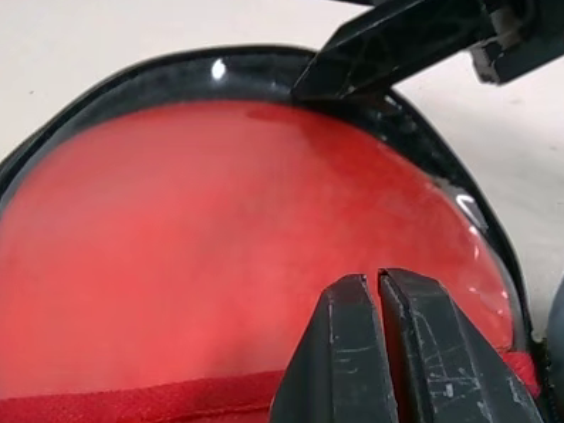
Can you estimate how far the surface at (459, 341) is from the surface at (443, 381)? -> 8 millimetres or so.
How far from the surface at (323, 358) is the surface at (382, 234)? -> 112 millimetres or so.
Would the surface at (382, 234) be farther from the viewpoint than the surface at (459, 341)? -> Yes.
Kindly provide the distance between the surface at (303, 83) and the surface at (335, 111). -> Estimated: 16 millimetres.
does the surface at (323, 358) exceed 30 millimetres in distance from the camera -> Yes.
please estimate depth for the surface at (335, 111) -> About 209 millimetres.
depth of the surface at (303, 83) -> 204 millimetres from the camera.
